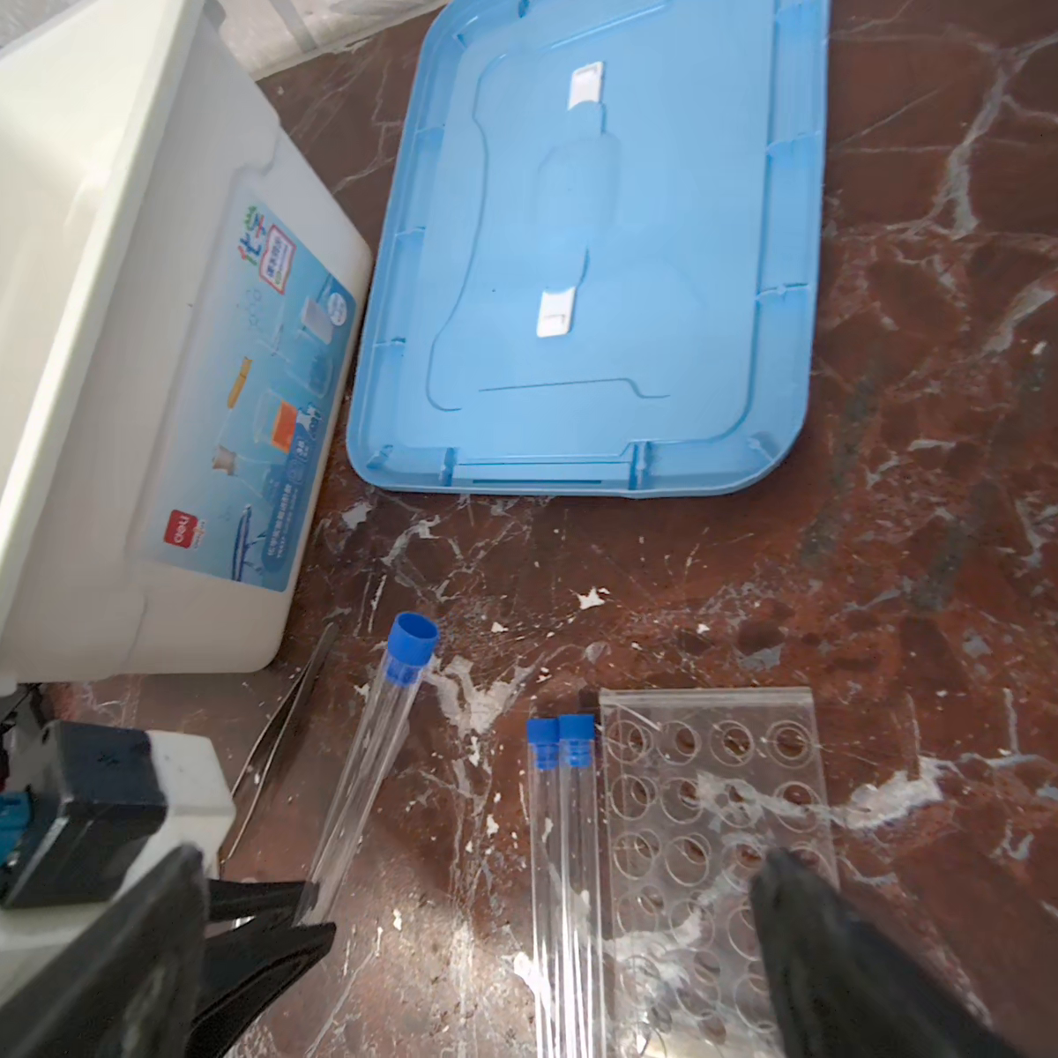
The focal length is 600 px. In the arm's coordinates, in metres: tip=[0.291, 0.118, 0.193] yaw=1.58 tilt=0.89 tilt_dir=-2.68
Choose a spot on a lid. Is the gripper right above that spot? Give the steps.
Lid: at (591, 317)
Going straight down, the gripper lands at: (675, 788)
Error right in the image ≈ -0.019 m
Error up in the image ≈ 0.217 m
Image right, in the arm's axes = (cos(yaw), sin(yaw)) = (cos(1.58), sin(1.58)) = (-0.009, 1.000)
Image up, in the arm's axes = (-sin(yaw), cos(yaw)) = (-1.000, -0.009)
Move = error right · image right + error up · image up = -0.019 · (-0.009, 1.000) + 0.217 · (-1.000, -0.009) = (-0.217, -0.021) m
Goal = tip + move = (0.291, 0.118) + (-0.217, -0.021) = (0.074, 0.097) m
Distance to move = √((-0.217)² + (-0.021)²) = 0.218 m
Lined up (within 0.02 m)? 0.218 ≥ 0.02, so no
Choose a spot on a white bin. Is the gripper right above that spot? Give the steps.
White bin: at (55, 504)
Going straight down, the gripper lands at: (675, 788)
Error right in the image ≈ -0.196 m
Error up in the image ≈ 0.102 m
Image right, in the arm's axes = (cos(yaw), sin(yaw)) = (cos(1.58), sin(1.58)) = (-0.009, 1.000)
Image up, in the arm's axes = (-sin(yaw), cos(yaw)) = (-1.000, -0.009)
Move = error right · image right + error up · image up = -0.196 · (-0.009, 1.000) + 0.102 · (-1.000, -0.009) = (-0.100, -0.197) m
Goal = tip + move = (0.291, 0.118) + (-0.100, -0.197) = (0.191, -0.079) m
Distance to move = √((-0.100)² + (-0.197)²) = 0.221 m
Lined up (within 0.02 m)? 0.221 ≥ 0.02, so no
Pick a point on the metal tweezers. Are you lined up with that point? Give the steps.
Metal tweezers: at (249, 784)
Going straight down, the gripper lands at: (675, 788)
Error right in the image ≈ -0.247 m
Error up in the image ≈ -0.005 m
Image right, in the arm's axes = (cos(yaw), sin(yaw)) = (cos(1.58), sin(1.58)) = (-0.009, 1.000)
Image up, in the arm's axes = (-sin(yaw), cos(yaw)) = (-1.000, -0.009)
Move = error right · image right + error up · image up = -0.247 · (-0.009, 1.000) + (-0.005) · (-1.000, -0.009) = (0.007, -0.247) m
Goal = tip + move = (0.291, 0.118) + (0.007, -0.247) = (0.298, -0.129) m
Distance to move = √(0.007² + (-0.247)²) = 0.247 m
Lined up (within 0.02 m)? 0.247 ≥ 0.02, so no
